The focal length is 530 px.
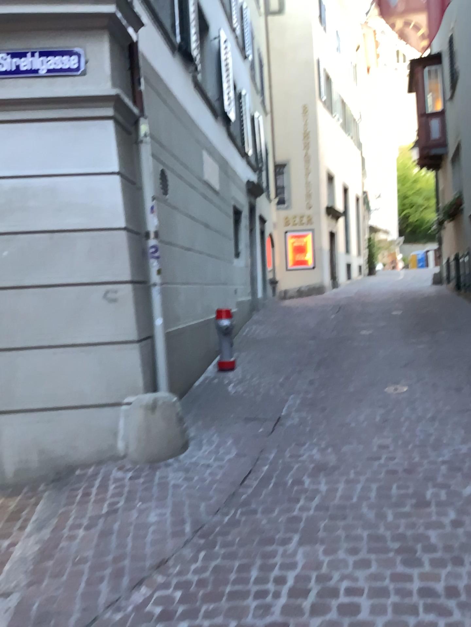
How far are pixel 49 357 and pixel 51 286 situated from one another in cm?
54

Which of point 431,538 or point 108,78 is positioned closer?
point 431,538

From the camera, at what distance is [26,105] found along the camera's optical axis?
3846 millimetres

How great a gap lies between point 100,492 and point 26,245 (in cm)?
187

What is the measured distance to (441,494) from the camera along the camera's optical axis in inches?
115

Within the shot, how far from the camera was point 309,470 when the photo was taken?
3521 millimetres

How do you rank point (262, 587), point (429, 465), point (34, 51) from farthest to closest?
point (34, 51) → point (429, 465) → point (262, 587)

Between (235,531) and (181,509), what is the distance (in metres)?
0.45

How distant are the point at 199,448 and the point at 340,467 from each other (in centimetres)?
116

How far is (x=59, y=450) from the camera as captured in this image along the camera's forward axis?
13.0 feet

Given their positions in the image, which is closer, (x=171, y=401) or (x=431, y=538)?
(x=431, y=538)

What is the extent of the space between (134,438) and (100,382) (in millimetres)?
523

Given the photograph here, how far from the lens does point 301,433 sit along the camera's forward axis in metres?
4.26

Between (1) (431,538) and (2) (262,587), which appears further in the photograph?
(1) (431,538)

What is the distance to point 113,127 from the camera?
4.05 m

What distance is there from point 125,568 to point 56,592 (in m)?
0.33

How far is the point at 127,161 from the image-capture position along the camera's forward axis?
412 cm

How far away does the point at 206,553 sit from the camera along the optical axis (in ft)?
8.74

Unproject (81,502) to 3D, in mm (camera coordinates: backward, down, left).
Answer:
(-3393, 1263, 990)

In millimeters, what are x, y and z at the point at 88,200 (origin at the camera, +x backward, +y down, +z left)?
(-3967, -799, 1102)

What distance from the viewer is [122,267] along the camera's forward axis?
4000mm

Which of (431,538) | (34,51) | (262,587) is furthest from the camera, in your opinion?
(34,51)

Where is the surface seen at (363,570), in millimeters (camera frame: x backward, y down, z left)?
(-2332, 1172, -570)
